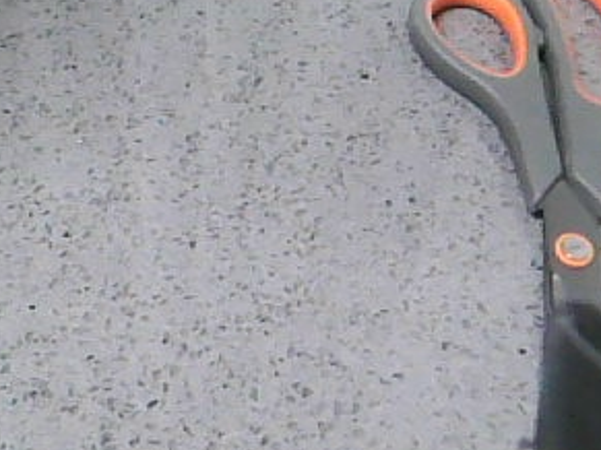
How far off is pixel (453, 75) from whoever took this picture?
1. 57 cm
2. 174 cm
3. 32 cm
4. 99 cm
3. 32 cm
How far off is pixel (579, 426) from whoever took this picture?
1. 18 cm
2. 11 cm
2. 11 cm
How far off is pixel (19, 409) from whoever took this picture?
1. 12 cm
2. 56 cm
3. 123 cm
4. 26 cm
4. 26 cm
